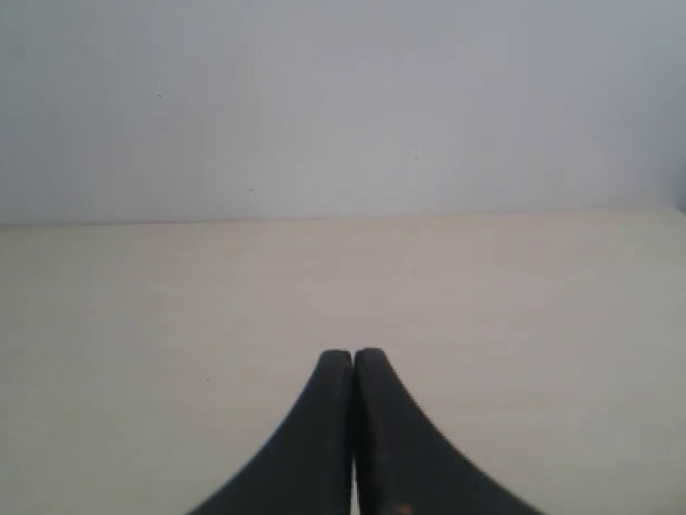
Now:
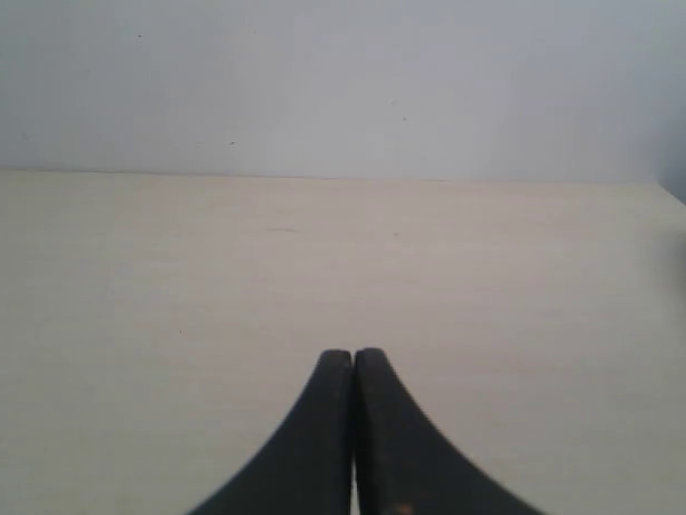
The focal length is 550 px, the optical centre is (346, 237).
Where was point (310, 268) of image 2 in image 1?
[331, 307]
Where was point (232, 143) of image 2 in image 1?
[250, 187]
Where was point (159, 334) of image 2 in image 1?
[188, 381]
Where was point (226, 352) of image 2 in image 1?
[253, 396]
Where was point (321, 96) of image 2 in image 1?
[334, 137]
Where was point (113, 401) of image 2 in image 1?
[147, 451]
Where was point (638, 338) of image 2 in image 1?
[662, 364]
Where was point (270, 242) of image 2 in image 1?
[291, 283]
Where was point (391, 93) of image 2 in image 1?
[401, 130]
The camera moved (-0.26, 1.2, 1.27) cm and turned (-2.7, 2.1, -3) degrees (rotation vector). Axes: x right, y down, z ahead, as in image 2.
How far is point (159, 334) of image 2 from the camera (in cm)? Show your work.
Match in image 1: (188, 381)
Lens distortion: small
Without the rotation = (188, 381) rotated by (2.7, -2.1, 3) degrees = (161, 346)
Parallax in y = 346 - 334 = 12 px
Pixels from centre = 346 - 237 = 109 px
Depth = (focal length × move down - pixels from centre × move ahead) / parallax = (550 × 1.2 - 109 × 1.27) / 12 = (660 - 138.43) / 12 = 521.57 / 12 = 43.5 cm
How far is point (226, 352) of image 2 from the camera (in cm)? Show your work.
Match in image 1: (253, 396)
Lens distortion: small
Without the rotation = (253, 396) rotated by (2.7, -2.1, 3) degrees = (226, 364)
Parallax in y = 364 - 352 = 12 px
Pixels from centre = 364 - 237 = 127 px
Depth = (focal length × move down - pixels from centre × move ahead) / parallax = (550 × 1.2 - 127 × 1.27) / 12 = (660 - 161.29) / 12 = 498.71 / 12 = 41.6 cm
